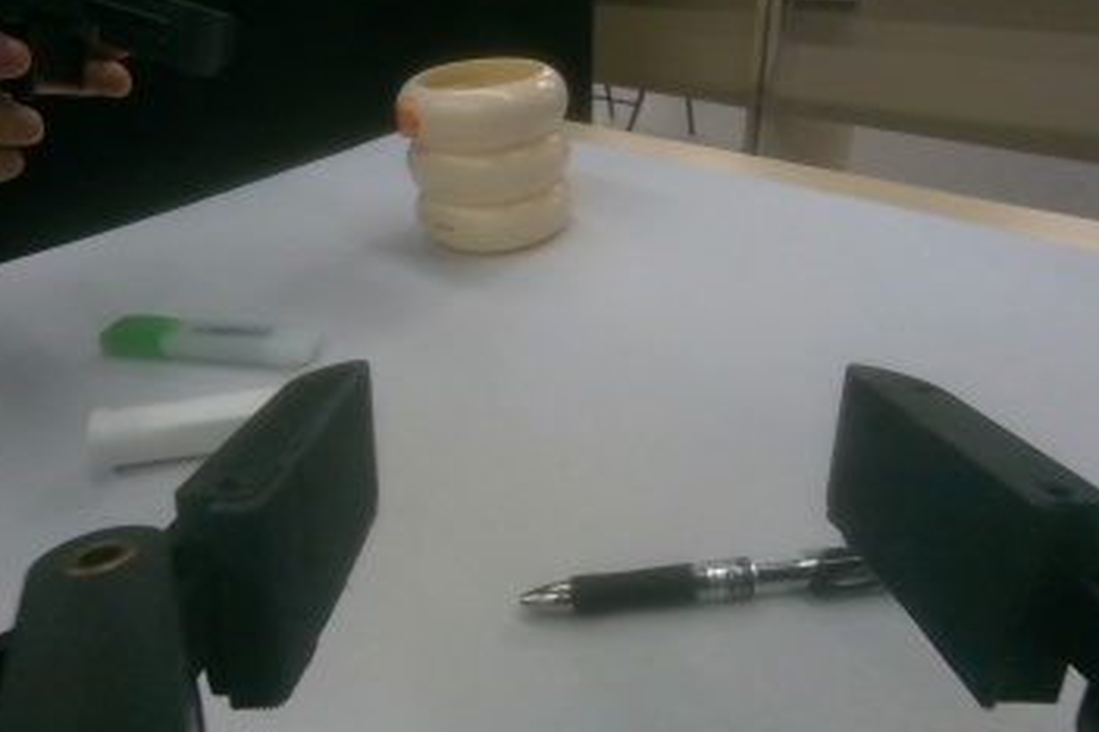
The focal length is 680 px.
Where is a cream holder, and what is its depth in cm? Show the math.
Pixel: (480, 111)
Endpoints: (407, 160), (567, 151)
Span in pixels = sqrt((567 - 407)**2 + (160 - 151)**2) = 160 px
Physical span ~ 9.6 cm
Depth = focal length * physical span / span in pixels = 680 * 9.6 / 160 = 40.8 cm
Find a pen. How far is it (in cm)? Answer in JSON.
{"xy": [831, 570], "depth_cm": 21.2}
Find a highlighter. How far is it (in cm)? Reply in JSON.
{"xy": [142, 336], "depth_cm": 35.6}
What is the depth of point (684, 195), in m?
0.485
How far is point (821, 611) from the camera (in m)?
0.210
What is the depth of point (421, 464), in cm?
27.8
